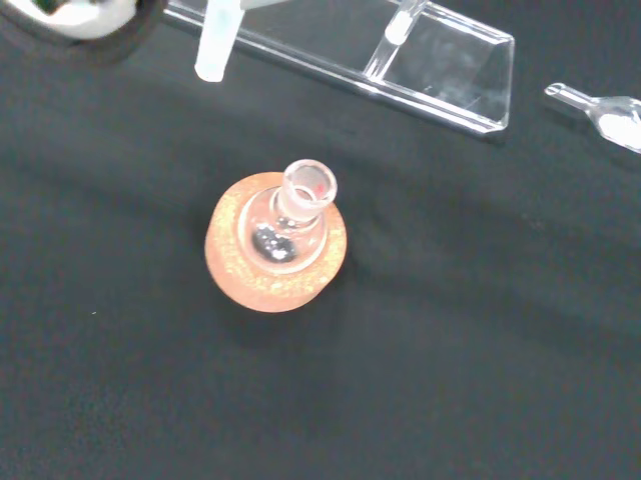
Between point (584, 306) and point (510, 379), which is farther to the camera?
point (584, 306)

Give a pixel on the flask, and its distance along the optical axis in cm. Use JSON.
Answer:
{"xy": [292, 212], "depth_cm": 30.0}

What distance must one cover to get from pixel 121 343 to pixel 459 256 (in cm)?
22.0

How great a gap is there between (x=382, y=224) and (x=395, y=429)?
0.425 feet

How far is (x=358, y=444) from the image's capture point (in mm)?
342

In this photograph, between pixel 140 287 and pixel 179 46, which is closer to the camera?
pixel 140 287

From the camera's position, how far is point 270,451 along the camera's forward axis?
0.327m

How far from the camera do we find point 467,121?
0.457 meters

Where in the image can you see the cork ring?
(243,283)

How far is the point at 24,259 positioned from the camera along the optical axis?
327 millimetres

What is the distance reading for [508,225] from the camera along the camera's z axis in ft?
1.420

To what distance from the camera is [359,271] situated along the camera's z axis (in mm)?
384

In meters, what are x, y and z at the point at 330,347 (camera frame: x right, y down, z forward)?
(0.004, 0.063, 0.359)

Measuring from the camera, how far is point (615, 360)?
0.416 m

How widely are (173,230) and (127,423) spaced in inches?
4.32

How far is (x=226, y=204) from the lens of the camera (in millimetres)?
343

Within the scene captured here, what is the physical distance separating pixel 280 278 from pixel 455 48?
0.849ft

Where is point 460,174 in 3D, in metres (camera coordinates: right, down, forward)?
(0.098, -0.048, 0.438)
